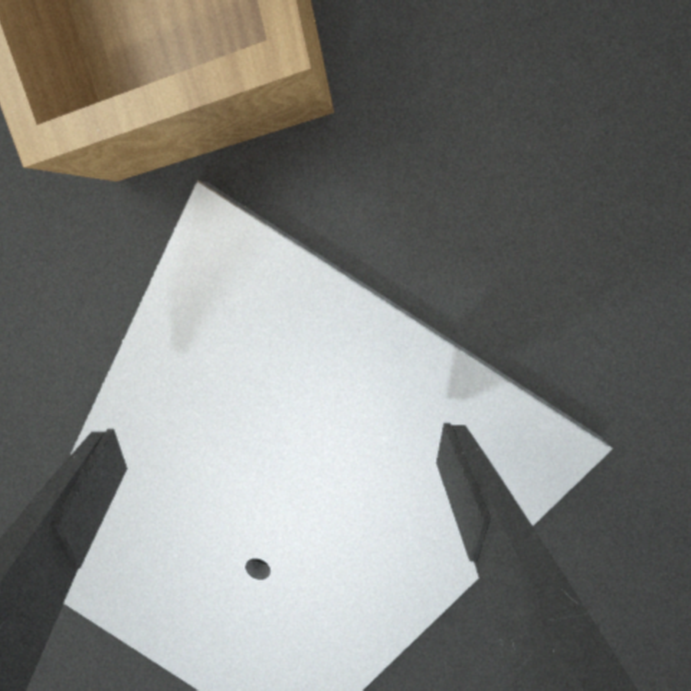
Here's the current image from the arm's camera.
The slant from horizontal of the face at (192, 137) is 90 deg.
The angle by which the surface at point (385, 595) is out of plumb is 90 deg.
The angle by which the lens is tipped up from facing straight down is 17 deg.
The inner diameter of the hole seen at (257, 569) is 1.1cm.
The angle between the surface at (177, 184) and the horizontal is 0 deg.
